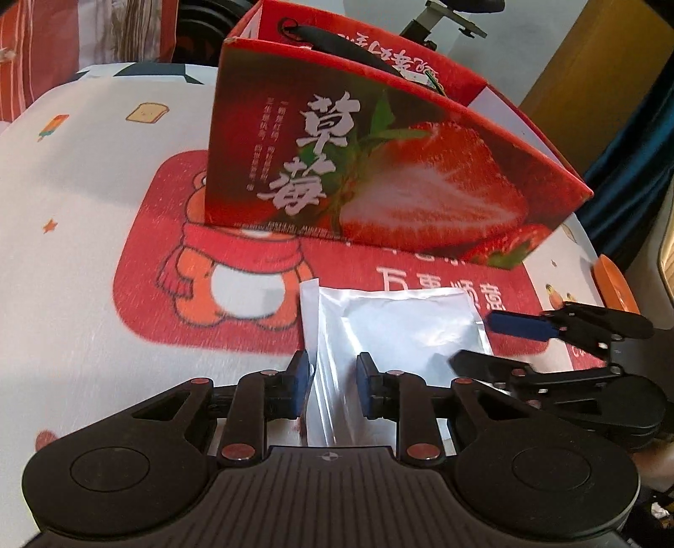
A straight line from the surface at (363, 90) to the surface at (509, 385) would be 0.18 metres long.
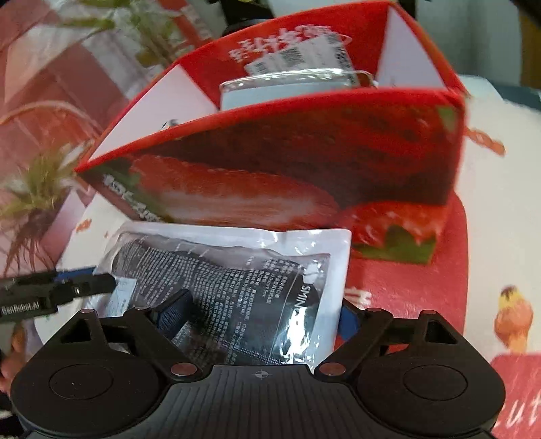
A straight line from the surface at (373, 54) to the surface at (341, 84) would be 0.06 metres long.
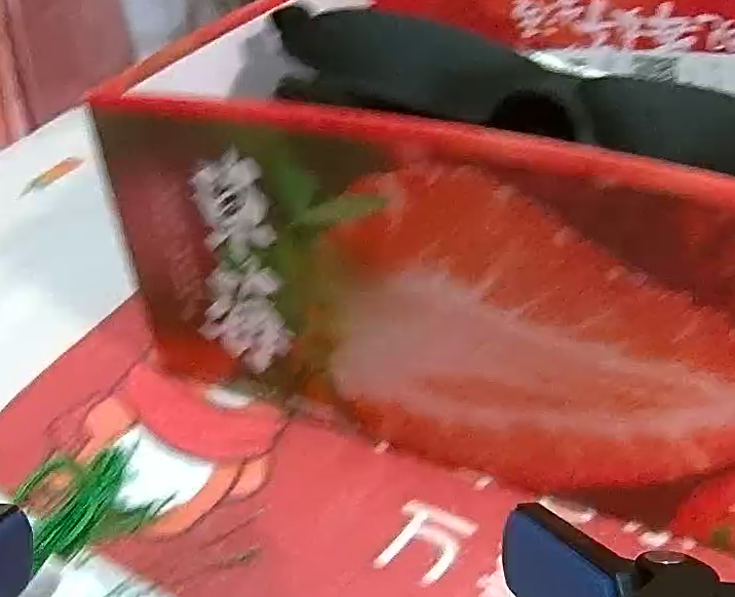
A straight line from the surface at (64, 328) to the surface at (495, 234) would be 0.24 metres long.
